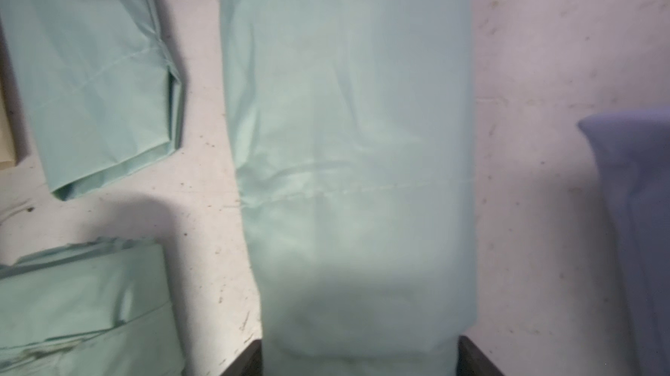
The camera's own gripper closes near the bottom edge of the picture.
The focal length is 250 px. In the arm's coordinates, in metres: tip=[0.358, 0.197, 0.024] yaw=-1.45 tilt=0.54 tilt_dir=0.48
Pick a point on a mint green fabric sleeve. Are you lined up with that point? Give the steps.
Mint green fabric sleeve: at (96, 74)
Where the gripper would land: (363, 342)
Gap right in the picture ≈ -0.128 m
Gap up in the picture ≈ 0.111 m
Picture right, in the arm's axes = (cos(yaw), sin(yaw)) = (cos(-1.45), sin(-1.45)) = (0.121, -0.993)
Picture up, in the arm's axes = (-sin(yaw), cos(yaw)) = (0.993, 0.121)
Move = gap right × picture right + gap up × picture up = -0.128 × (0.121, -0.993) + 0.111 × (0.993, 0.121) = (0.095, 0.141) m
New position = tip + move = (0.358, 0.197) + (0.095, 0.141) = (0.453, 0.338) m
Length of the move = √(0.095² + 0.141²) = 0.170 m
Lined up (within 0.02 m)? 0.170 ≥ 0.02, so no
